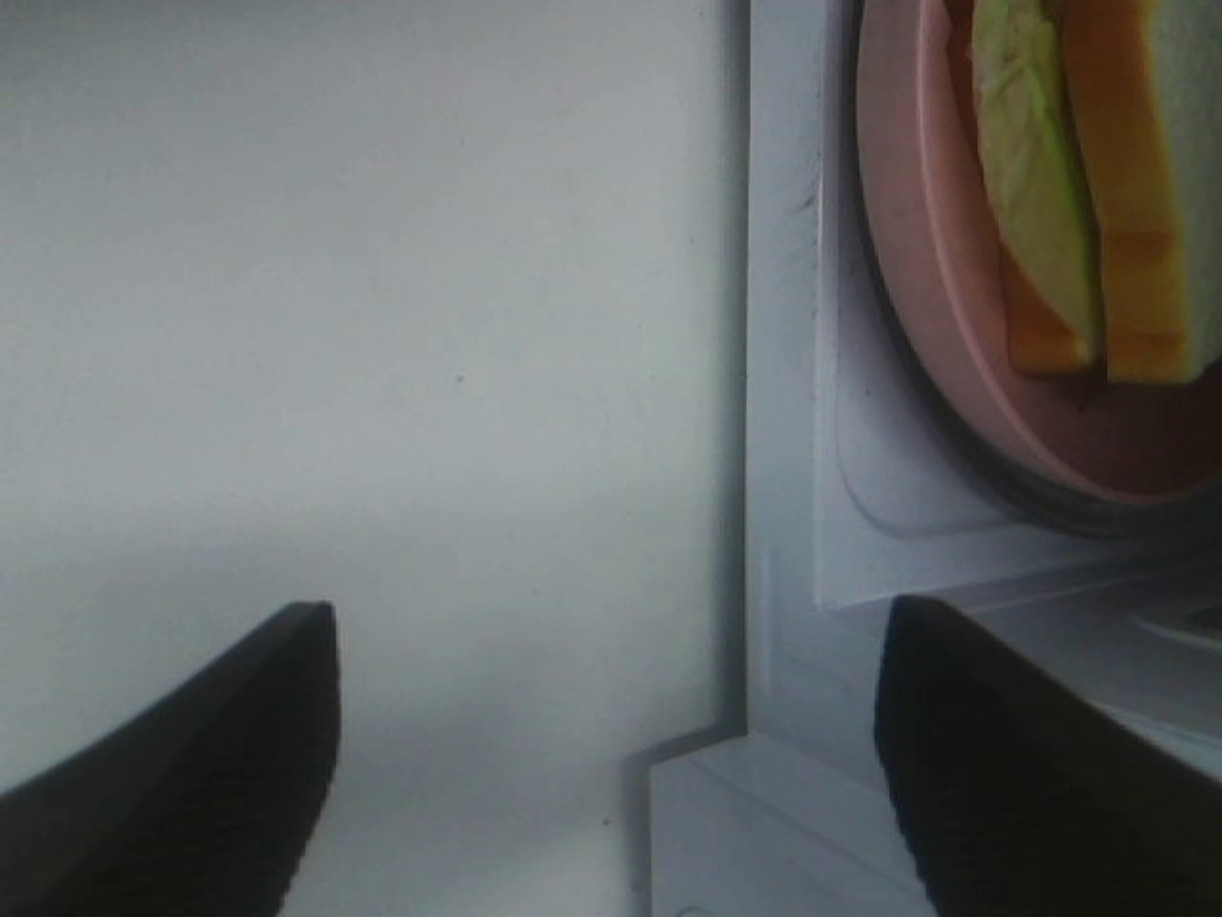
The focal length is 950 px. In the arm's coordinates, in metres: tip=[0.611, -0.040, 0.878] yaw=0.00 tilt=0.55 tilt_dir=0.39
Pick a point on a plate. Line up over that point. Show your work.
Plate: pixel (917, 287)
Spot straight below the gripper: (337, 472)
Gap right in the picture ≈ 0.117 m
Gap up in the picture ≈ 0.046 m
Picture right, in the arm's axes = (cos(yaw), sin(yaw)) = (cos(0.00), sin(0.00)) = (1.000, 0.000)
Picture up, in the arm's axes = (-sin(yaw), cos(yaw)) = (0.000, 1.000)
Move = gap right × picture right + gap up × picture up = 0.117 × (1.000, 0.000) + 0.046 × (0.000, 1.000) = (0.117, 0.046) m
Goal = tip + move = (0.611, -0.040) + (0.117, 0.046) = (0.728, 0.006) m
Length of the move = √(0.117² + 0.046²) = 0.126 m
Lined up already (within 0.02 m)? 0.126 ≥ 0.02, so no
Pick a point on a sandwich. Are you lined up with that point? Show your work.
Sandwich: pixel (1098, 172)
Spot straight below the gripper: (337, 472)
Gap right in the picture ≈ 0.170 m
Gap up in the picture ≈ 0.074 m
Picture right, in the arm's axes = (cos(yaw), sin(yaw)) = (cos(0.00), sin(0.00)) = (1.000, 0.000)
Picture up, in the arm's axes = (-sin(yaw), cos(yaw)) = (0.000, 1.000)
Move = gap right × picture right + gap up × picture up = 0.170 × (1.000, 0.000) + 0.074 × (0.000, 1.000) = (0.170, 0.074) m
Goal = tip + move = (0.611, -0.040) + (0.170, 0.074) = (0.781, 0.034) m
Length of the move = √(0.170² + 0.074²) = 0.185 m
Lined up (within 0.02 m)? 0.185 ≥ 0.02, so no
